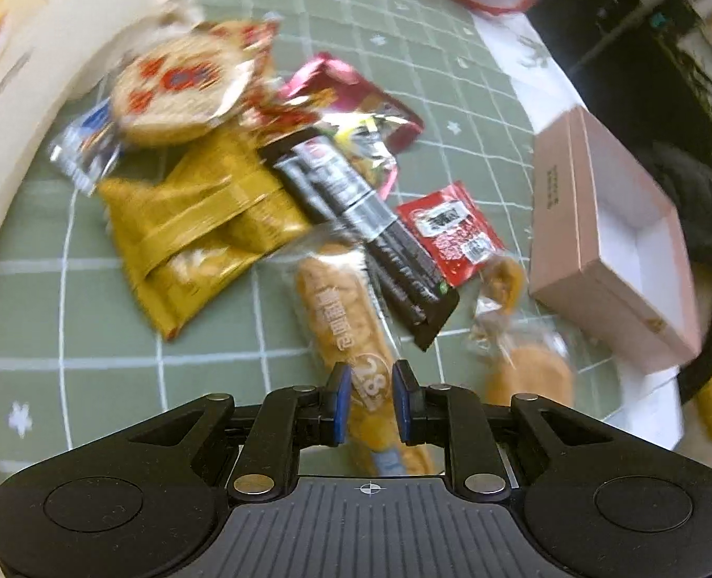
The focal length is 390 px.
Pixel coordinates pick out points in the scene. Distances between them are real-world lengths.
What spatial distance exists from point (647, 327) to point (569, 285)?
0.096 meters

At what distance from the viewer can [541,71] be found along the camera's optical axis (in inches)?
17.53

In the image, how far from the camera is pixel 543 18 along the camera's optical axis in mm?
1695

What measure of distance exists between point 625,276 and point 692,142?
69.27 inches

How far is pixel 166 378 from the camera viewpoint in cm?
16.1

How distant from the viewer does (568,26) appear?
5.224 ft

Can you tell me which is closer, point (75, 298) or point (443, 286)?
point (75, 298)

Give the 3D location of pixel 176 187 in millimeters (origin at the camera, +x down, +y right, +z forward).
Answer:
(-45, -82, 162)

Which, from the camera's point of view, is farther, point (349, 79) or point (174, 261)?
point (349, 79)

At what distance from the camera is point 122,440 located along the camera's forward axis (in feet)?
0.223

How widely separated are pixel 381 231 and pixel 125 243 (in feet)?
0.445

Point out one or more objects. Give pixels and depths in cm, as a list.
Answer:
- long bread stick (346, 317): 16.3 cm
- yellow packet (200, 228): 16.3 cm
- green checked tablecloth (79, 307): 15.2 cm
- red sachet (448, 230): 25.1 cm
- round rice cracker (178, 91): 16.6 cm
- black bar (367, 228): 21.5 cm

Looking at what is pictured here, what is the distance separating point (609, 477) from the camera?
0.055m

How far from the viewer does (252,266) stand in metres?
0.195

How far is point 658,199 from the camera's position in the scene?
354 millimetres

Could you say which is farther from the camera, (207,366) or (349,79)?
(349,79)

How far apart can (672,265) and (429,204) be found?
1.038 ft

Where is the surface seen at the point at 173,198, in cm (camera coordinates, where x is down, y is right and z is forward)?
(-4.0, -8.2, 15.9)
